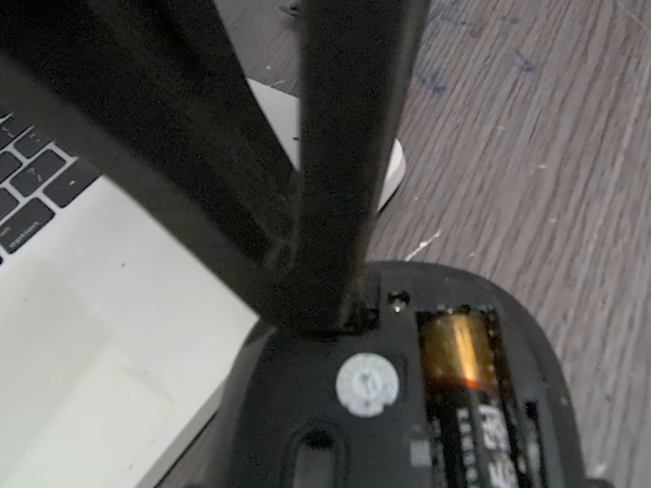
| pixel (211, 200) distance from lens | 7.8 centimetres |
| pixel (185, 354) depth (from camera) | 14.1 centimetres |
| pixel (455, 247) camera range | 13.9 centimetres |
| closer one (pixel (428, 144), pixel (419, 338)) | pixel (419, 338) |
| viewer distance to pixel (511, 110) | 16.0 centimetres |
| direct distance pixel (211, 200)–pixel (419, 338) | 4.2 centimetres |
